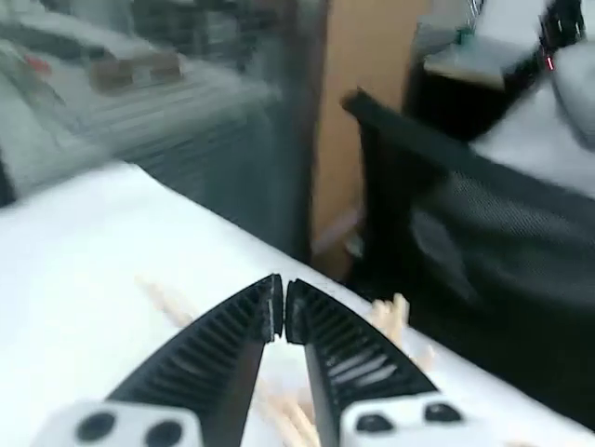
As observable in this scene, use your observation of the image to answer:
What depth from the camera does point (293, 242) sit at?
106.4cm

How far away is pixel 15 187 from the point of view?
59.4cm

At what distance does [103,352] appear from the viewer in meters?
0.42

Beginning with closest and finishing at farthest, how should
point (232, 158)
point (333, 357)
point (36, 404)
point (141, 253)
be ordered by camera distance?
point (333, 357), point (36, 404), point (141, 253), point (232, 158)

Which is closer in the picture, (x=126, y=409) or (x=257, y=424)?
(x=126, y=409)

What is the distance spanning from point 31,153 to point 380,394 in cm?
65.5

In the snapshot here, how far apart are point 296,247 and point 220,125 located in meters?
0.41

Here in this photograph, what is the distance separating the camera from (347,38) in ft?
2.44

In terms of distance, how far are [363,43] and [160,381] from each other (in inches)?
31.62

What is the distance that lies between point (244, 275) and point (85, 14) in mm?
420

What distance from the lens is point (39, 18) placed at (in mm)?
545

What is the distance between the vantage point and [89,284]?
0.48m

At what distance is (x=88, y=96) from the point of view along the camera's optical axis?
62.4 cm

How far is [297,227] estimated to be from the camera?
1.04 metres

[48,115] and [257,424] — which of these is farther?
[48,115]

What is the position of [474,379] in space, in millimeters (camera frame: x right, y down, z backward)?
(180, 158, -417)

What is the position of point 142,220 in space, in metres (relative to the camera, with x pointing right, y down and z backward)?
(-0.204, 0.002, -0.579)
